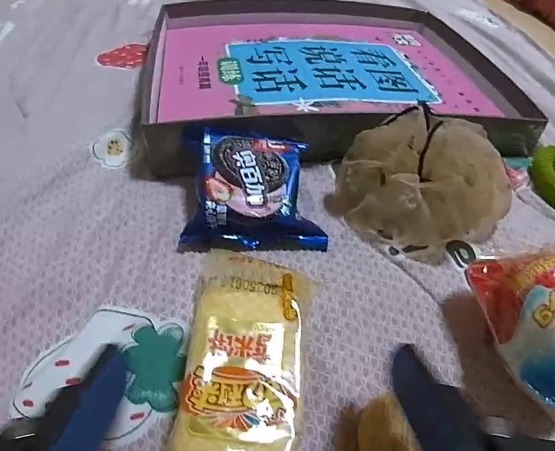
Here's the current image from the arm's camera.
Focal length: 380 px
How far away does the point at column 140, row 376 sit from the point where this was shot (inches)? 5.1
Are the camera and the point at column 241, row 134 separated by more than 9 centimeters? Yes
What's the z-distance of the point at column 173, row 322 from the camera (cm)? 14.8
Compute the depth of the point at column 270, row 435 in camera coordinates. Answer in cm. 10.4
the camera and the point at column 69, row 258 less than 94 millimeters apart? No
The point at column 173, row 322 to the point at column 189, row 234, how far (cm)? 4.7
